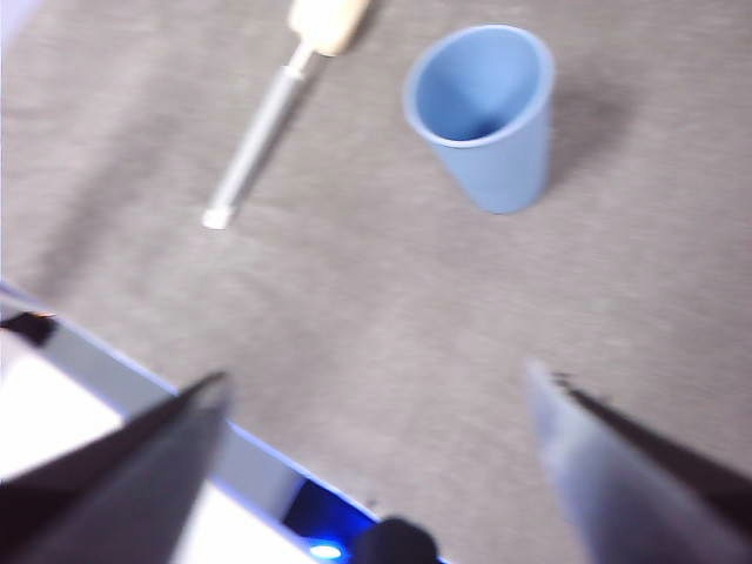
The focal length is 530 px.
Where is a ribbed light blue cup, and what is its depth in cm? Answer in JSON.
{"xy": [478, 88], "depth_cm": 36.2}
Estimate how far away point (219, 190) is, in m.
0.494
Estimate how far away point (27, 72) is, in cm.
70.2
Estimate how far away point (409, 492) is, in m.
0.341
